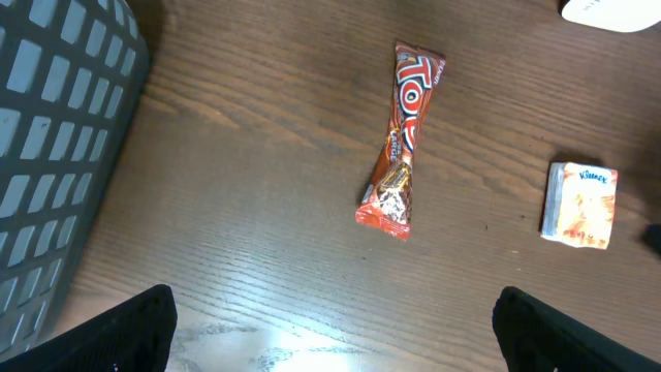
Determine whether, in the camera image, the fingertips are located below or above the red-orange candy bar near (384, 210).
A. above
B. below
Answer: B
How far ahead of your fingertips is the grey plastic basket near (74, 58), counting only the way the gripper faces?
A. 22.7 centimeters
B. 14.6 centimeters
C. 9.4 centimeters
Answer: B
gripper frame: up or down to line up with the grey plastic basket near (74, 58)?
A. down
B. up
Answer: B
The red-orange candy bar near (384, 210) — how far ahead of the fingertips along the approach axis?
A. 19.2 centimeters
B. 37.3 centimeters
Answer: A
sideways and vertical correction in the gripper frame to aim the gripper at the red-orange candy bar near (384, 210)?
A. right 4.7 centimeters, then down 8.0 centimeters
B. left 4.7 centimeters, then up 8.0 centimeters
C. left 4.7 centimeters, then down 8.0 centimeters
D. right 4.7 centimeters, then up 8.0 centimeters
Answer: A
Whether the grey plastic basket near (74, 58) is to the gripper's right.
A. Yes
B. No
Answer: B
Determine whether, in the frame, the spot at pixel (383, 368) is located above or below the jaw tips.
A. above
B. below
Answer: B
